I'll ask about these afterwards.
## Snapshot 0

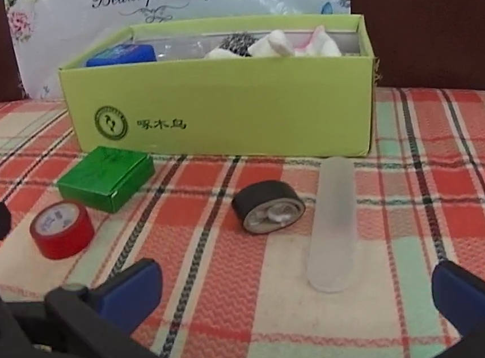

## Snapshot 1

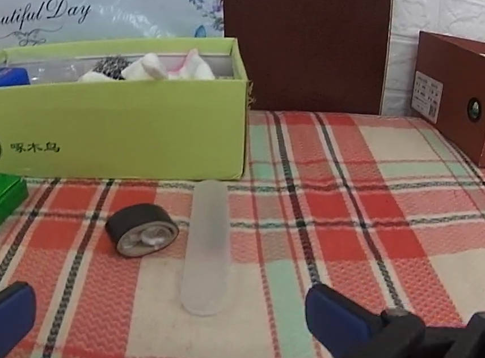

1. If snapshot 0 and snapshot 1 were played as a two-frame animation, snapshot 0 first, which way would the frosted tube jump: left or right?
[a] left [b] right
a
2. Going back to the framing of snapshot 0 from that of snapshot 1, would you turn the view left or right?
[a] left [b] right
a
